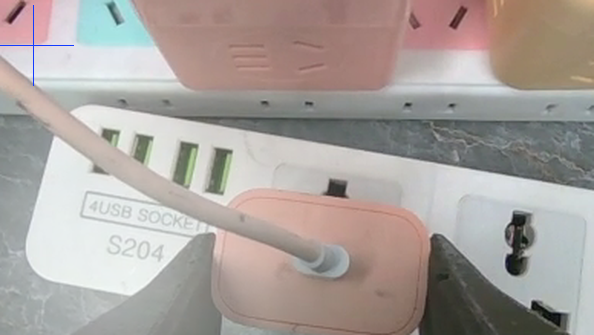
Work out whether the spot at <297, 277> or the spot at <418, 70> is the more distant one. spot at <418, 70>
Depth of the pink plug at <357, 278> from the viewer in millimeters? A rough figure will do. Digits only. 131
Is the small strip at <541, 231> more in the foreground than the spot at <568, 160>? Yes
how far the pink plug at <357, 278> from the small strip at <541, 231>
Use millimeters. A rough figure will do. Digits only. 66
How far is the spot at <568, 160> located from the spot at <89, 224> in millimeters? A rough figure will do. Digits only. 144
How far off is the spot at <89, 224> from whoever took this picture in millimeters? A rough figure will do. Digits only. 176
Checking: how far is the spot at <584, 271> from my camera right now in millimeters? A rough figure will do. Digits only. 168
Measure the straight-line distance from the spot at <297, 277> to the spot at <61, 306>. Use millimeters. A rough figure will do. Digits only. 101
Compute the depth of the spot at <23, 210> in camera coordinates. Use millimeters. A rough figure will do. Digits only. 209
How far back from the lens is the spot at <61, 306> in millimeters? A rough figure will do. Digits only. 202
